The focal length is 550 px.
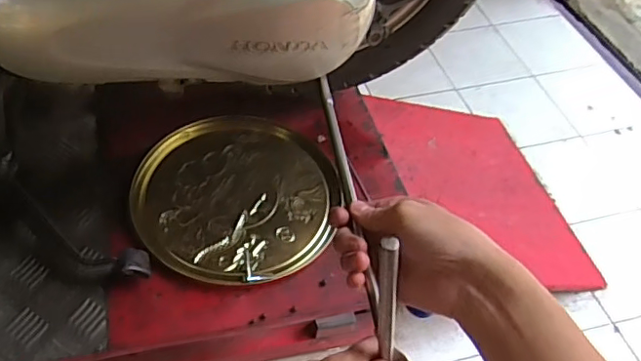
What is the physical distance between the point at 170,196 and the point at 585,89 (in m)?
1.130

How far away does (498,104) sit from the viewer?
134.1 cm

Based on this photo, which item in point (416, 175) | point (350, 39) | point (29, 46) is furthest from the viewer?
point (416, 175)

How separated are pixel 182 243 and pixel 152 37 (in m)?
0.269

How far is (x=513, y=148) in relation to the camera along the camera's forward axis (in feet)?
4.133

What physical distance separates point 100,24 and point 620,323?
38.36 inches

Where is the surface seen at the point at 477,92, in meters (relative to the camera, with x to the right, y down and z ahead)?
(0.352, -0.202, 1.346)

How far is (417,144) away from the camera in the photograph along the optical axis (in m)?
1.066

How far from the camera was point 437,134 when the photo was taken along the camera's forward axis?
1.137 metres

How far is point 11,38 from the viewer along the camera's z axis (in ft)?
1.381

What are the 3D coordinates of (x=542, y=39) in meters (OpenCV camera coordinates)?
(0.558, -0.359, 1.528)

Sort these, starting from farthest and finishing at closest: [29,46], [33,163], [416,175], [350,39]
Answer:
[416,175]
[33,163]
[350,39]
[29,46]

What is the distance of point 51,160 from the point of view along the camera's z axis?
0.695 metres

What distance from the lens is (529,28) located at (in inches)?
60.61

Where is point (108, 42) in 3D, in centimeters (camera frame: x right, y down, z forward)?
(-18.3, -11.9, 45.5)

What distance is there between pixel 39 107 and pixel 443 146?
2.425ft

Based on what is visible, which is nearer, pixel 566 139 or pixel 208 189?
pixel 208 189

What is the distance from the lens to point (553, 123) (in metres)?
1.317

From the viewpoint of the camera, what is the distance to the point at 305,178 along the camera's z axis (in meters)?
0.730

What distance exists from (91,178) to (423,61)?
0.944 m

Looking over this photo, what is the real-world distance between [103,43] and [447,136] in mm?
829

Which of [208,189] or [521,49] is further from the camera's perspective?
[521,49]

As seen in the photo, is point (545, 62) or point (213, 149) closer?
point (213, 149)
